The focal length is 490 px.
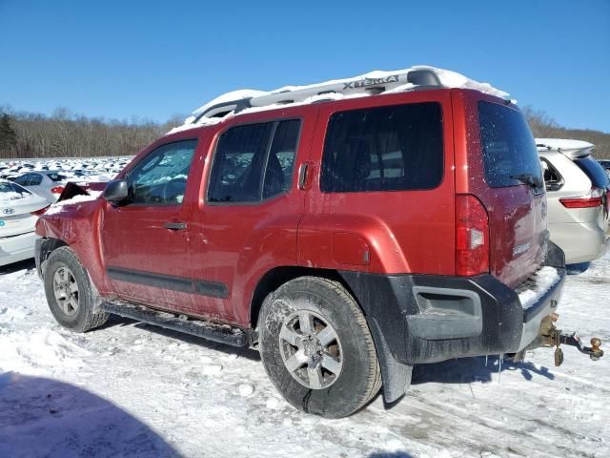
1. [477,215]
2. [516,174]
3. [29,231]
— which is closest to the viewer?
[477,215]

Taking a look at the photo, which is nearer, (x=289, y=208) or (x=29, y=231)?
(x=289, y=208)

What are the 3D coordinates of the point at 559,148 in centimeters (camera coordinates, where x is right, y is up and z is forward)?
(331, 104, 631)

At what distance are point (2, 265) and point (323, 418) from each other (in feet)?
22.5

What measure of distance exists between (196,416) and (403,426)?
1311 mm

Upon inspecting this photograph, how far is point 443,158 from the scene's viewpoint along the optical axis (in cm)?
261

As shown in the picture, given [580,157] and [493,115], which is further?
[580,157]

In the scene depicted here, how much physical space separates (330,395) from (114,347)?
2378mm

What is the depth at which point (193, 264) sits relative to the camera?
3.69 metres

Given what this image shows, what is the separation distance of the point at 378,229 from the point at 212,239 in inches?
53.9

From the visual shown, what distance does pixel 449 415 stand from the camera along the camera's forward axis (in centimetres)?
312

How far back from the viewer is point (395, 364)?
9.20ft

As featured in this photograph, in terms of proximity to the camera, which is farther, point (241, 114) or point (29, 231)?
point (29, 231)

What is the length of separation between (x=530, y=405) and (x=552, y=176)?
12.8ft

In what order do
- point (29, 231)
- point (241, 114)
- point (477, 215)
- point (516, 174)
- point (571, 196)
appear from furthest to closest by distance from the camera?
point (29, 231) → point (571, 196) → point (241, 114) → point (516, 174) → point (477, 215)

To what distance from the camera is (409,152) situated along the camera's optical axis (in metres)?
2.75

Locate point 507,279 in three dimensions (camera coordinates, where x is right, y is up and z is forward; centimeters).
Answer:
(117, -29, 280)

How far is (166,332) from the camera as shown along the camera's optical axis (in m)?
4.87

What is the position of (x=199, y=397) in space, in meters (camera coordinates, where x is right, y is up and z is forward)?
(-0.74, -1.18, 3.41)

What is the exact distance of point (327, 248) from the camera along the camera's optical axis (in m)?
2.86

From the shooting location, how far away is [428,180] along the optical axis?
2.63 m

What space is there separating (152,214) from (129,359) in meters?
1.28

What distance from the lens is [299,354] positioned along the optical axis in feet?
10.2
